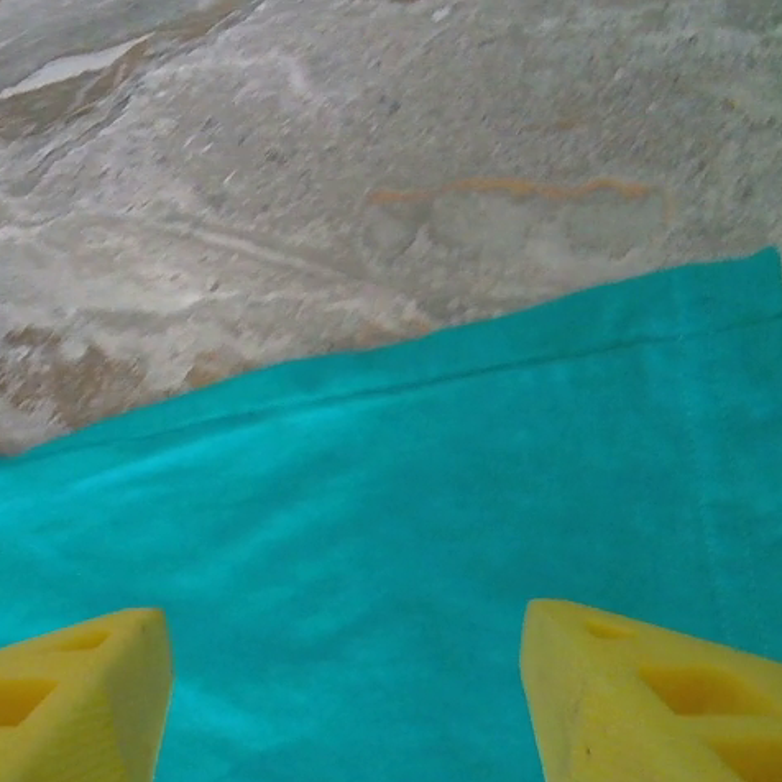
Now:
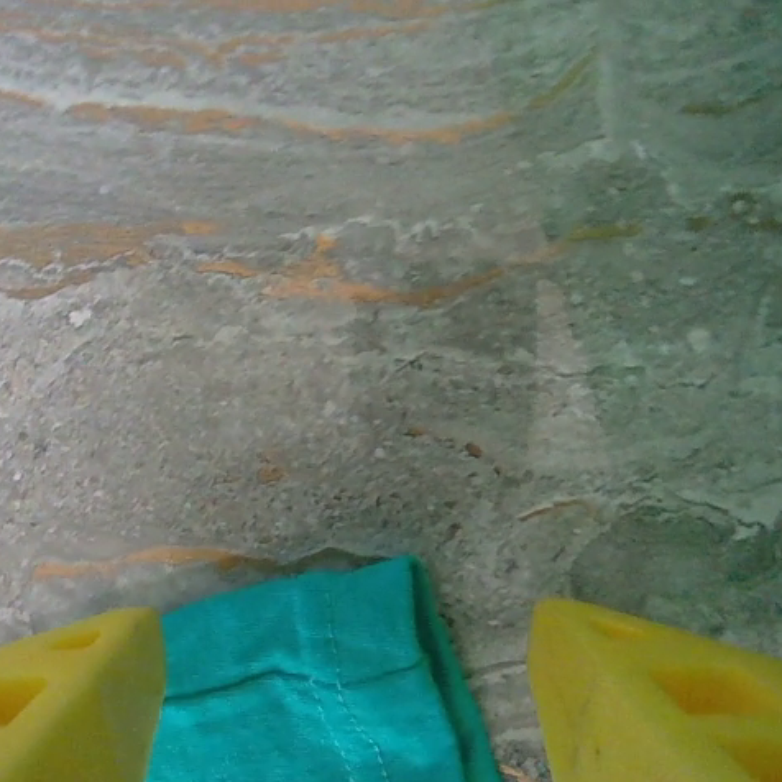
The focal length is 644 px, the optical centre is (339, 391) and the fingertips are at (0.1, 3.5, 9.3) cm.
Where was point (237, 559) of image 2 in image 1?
[529, 186]
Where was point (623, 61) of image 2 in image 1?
out of view
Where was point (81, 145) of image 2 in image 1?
out of view
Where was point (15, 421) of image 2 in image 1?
[379, 89]
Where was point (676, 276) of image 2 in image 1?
out of view
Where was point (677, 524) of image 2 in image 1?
out of view
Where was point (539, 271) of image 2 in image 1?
out of view
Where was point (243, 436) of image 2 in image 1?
[549, 96]
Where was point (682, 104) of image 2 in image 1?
out of view
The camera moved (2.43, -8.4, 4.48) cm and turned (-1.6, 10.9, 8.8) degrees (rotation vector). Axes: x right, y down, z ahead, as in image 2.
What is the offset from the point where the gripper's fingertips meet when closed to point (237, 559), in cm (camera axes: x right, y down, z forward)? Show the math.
Same point in image 1: (529, 186)
Lens distortion: small
Corrected for the turn = (529, 186) rotated by (1.6, -10.9, -8.8) degrees = (369, 156)
Shift in y = 156 - 559 = -403 px
Pixels from centre = 156 - 391 = -235 px
Depth = (focal length · move down - pixels from centre · move ahead) / shift = (644 · (-8.4) - (-235) · 4.48) / (-403) = (-5409.6 - (-1052.8)) / (-403) = -4356.8 / (-403) = 10.8 cm
Right of the camera = (x - centre x) · depth / focal length = (237 - 339) · 10.8 / 644 = -1.7 cm
Down from the camera = (y - centre y) · depth / focal length = (559 - 391) · 10.8 / 644 = 2.8 cm
Offset = (right, down, depth) - fingertips = (-1.7, 2.8, 10.8) - (0.1, 3.5, 9.3) = (-1.8, -0.7, 1.5) cm
Between the fingers? no
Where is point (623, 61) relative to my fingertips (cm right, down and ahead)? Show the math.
Same point in image 1: out of view, so can't triangulate
Depth ≈ 9.2 cm
Right of the camera = (x - centre x) · depth / focal length = (623 - 339) · 9.2 / 644 = 4.1 cm
Down from the camera = (y - centre y) · depth / focal length = (61 - 391) · 9.2 / 644 = -4.7 cm
Offset = (right, down, depth) - fingertips = (4.1, -4.7, 9.2) - (0.1, 3.5, 9.3) = (4.0, -8.2, -0.1) cm
Between the fingers? no
